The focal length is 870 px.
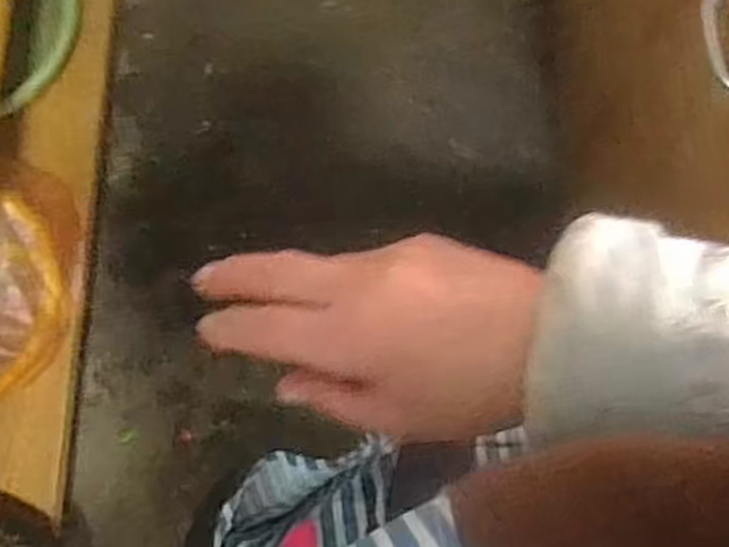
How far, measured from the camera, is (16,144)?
120.5 cm

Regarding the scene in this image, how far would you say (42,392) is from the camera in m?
1.11

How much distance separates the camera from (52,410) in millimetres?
1126

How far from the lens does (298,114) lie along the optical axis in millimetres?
1398

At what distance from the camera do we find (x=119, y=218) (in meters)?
1.33

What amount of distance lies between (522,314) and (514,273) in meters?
0.02

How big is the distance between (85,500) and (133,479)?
0.11m

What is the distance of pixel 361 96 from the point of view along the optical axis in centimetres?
139.6

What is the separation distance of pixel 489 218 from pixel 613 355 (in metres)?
1.07

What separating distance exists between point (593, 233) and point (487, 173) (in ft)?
3.43

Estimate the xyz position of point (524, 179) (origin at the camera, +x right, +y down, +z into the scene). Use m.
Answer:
(0.252, -0.150, 1.344)

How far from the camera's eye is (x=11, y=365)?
1.04 meters

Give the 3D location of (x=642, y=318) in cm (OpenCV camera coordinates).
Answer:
(9.6, 1.5, 29.7)

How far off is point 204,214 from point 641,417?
44.96 inches

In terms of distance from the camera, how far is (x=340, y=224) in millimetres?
1405

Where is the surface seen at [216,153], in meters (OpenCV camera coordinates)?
(-0.232, -0.195, 1.385)

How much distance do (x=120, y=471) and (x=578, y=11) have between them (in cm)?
93.9

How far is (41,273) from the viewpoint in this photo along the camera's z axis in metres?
1.09
